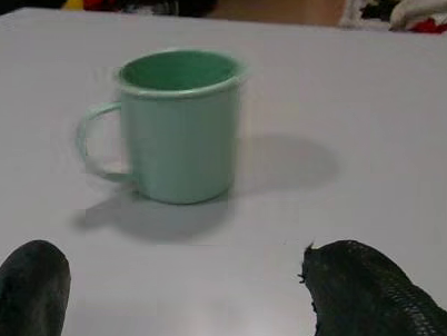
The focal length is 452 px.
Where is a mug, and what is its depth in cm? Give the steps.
Pixel: (180, 124)
Opposite edges: (85, 116), (237, 132)
Span in the image = √((237 - 85)² + (132 - 116)²) = 153 px
Real span ≈ 9.8 cm
Distance from the camera = focal length × real span / span in the image = 452 × 9.8 / 153 = 29.0 cm
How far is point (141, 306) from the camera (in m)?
0.228
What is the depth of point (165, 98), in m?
0.253
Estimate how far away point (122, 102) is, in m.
0.275
